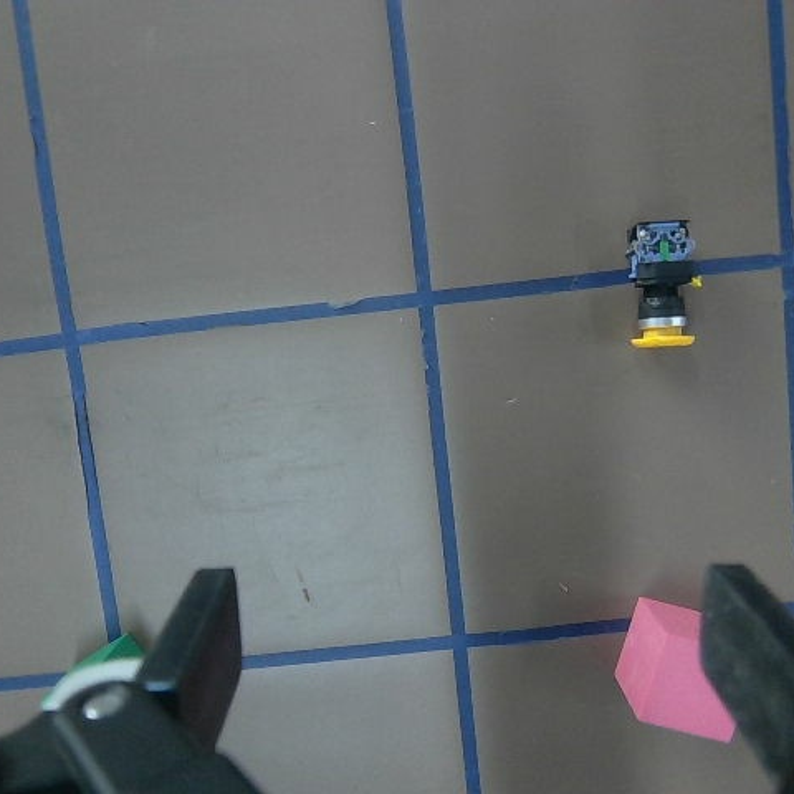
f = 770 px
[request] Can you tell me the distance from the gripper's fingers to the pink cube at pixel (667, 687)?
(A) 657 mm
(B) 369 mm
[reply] B
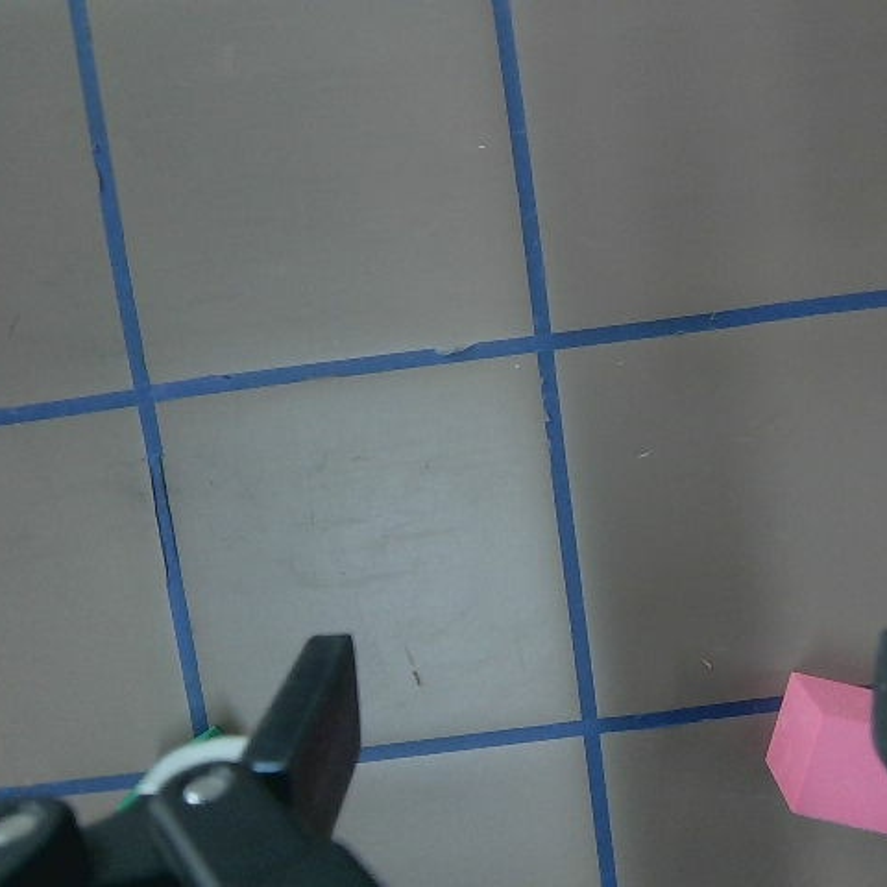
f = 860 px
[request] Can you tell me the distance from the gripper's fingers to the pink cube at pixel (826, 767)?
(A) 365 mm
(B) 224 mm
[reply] A
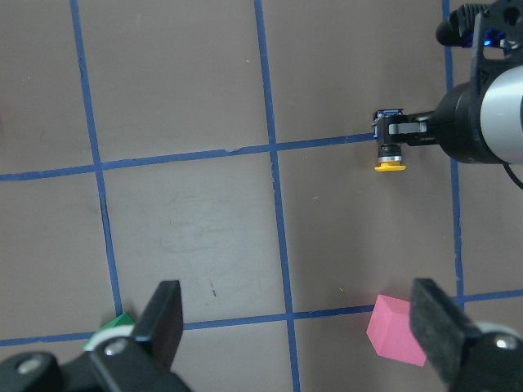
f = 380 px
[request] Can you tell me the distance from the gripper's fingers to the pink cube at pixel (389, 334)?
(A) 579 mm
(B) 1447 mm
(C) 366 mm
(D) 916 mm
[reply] C
